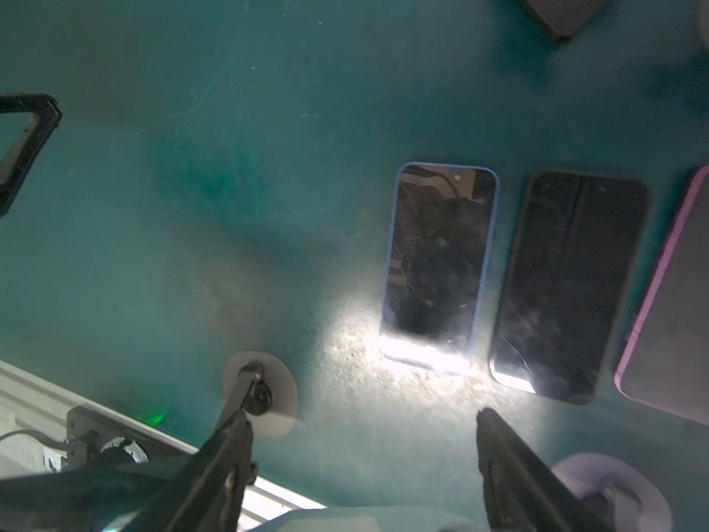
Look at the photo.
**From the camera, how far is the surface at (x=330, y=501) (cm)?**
28.7 centimetres

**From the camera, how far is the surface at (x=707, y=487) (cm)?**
19.6 centimetres

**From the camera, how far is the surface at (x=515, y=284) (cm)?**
21.2 centimetres

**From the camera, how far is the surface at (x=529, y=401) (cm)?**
22.3 centimetres

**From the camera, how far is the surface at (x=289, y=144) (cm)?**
25.4 centimetres

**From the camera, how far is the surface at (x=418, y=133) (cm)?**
22.2 centimetres

